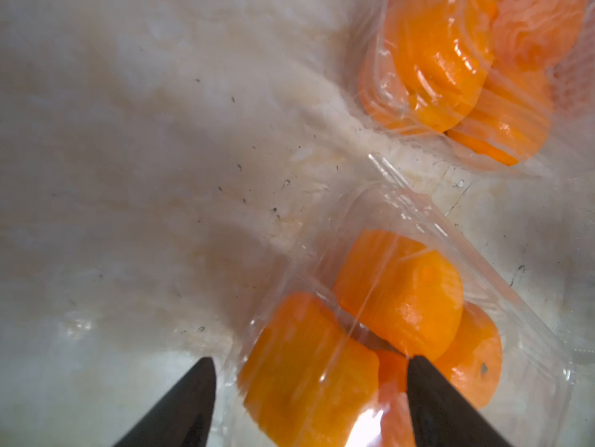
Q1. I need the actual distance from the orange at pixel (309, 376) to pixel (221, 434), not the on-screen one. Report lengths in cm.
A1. About 9.2 cm

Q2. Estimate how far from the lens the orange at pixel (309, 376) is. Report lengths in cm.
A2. About 12.1 cm

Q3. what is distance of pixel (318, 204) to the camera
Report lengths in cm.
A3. About 18.4 cm

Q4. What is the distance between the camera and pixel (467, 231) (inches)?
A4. About 9.4 in

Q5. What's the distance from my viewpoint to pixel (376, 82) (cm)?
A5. About 15.0 cm

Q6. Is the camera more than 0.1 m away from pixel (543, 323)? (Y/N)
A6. Y

